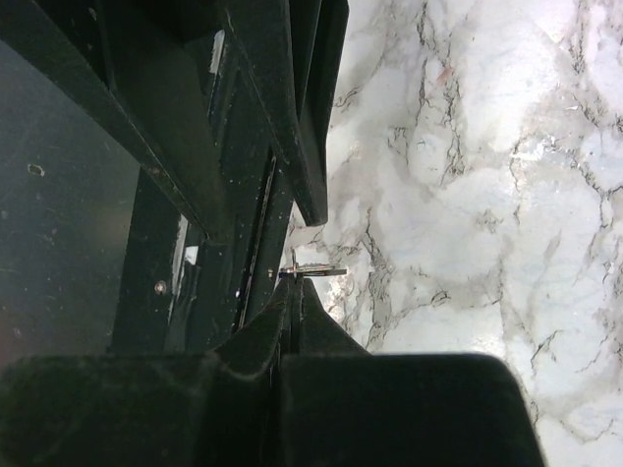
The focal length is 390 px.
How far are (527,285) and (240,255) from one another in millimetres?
213

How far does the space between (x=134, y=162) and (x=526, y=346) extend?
0.35 m

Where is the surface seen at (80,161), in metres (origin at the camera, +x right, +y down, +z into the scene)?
(-0.228, -0.071, 0.377)

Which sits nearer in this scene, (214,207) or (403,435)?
(403,435)

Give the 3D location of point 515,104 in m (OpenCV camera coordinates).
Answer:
(0.135, -0.085, 0.253)

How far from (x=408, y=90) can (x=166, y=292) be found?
25.8 cm

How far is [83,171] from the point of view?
0.38 metres

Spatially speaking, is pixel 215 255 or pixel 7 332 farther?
pixel 7 332

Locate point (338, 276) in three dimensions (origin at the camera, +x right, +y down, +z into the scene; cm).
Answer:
(2.0, 3.3, 29.1)

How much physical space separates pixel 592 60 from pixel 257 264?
0.887 ft

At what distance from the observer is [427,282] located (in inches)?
10.63

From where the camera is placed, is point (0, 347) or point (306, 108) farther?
point (0, 347)

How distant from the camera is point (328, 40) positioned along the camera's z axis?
0.429 feet

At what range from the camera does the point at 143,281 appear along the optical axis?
348mm

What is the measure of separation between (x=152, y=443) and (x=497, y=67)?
295 mm

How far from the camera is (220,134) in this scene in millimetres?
326

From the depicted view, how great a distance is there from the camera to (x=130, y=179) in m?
0.36

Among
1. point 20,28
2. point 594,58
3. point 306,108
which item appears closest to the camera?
point 20,28

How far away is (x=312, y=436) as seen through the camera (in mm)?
30

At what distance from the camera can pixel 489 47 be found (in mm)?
259

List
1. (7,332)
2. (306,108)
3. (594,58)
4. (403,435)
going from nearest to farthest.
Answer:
1. (403,435)
2. (306,108)
3. (594,58)
4. (7,332)

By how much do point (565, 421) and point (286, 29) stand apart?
0.28 meters

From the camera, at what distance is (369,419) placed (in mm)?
31
